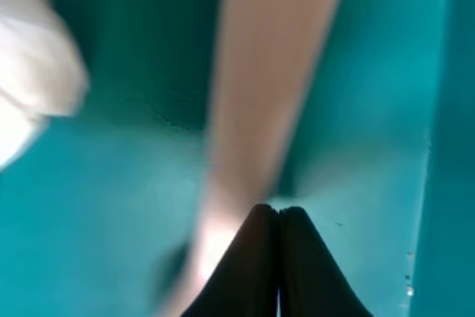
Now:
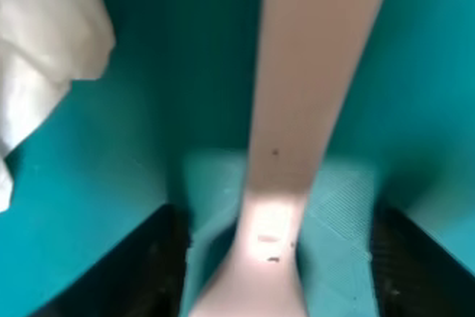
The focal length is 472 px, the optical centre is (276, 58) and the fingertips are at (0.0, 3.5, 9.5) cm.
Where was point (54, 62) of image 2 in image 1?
[29, 99]
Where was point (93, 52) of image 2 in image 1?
[63, 91]
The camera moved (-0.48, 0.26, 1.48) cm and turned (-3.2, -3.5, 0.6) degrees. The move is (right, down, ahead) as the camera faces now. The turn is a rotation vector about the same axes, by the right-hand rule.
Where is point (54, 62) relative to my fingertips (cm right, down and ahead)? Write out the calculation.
Same point in image 1: (29, 99)
Lens distortion: small
Without the rotation = (29, 99) rotated by (3.2, 3.5, -0.6) degrees = (66, 74)
Disparity in x = 66 - 54 = 12 px
Pixels from centre = 66 - 276 = -210 px
Depth = (focal length * move right - pixels from centre * move ahead) / disparity = (472 * (-0.48) - (-210) * 1.48) / 12 = (-226.56 - (-310.8)) / 12 = 84.24 / 12 = 7.0 cm
Right of the camera = (x - centre x) * depth / focal length = (54 - 276) * 7.0 / 472 = -3.3 cm
Down from the camera = (y - centre y) * depth / focal length = (62 - 58) * 7.0 / 472 = 0.1 cm
Offset = (right, down, depth) - fingertips = (-3.3, 0.1, 7.0) - (0.0, 3.5, 9.5) = (-3.3, -3.4, -2.5) cm
If I closed now, would that point be between the fingertips? no
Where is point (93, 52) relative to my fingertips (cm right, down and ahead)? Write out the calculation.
Same point in image 1: (63, 91)
Lens distortion: small
Without the rotation = (63, 91) rotated by (3.2, 3.5, -0.6) degrees = (97, 66)
Disparity in y = 66 - 52 = 14 px
Pixels from centre = 66 - 58 = 8 px
Depth = (focal length * move down - pixels from centre * move ahead) / disparity = (472 * 0.26 - 8 * 1.48) / 14 = (122.72 - 11.84) / 14 = 110.88 / 14 = 7.9 cm
Right of the camera = (x - centre x) * depth / focal length = (93 - 276) * 7.9 / 472 = -3.1 cm
Down from the camera = (y - centre y) * depth / focal length = (52 - 58) * 7.9 / 472 = -0.1 cm
Offset = (right, down, depth) - fingertips = (-3.1, -0.1, 7.9) - (0.0, 3.5, 9.5) = (-3.1, -3.6, -1.6) cm
If I closed now, would that point be between the fingertips? no
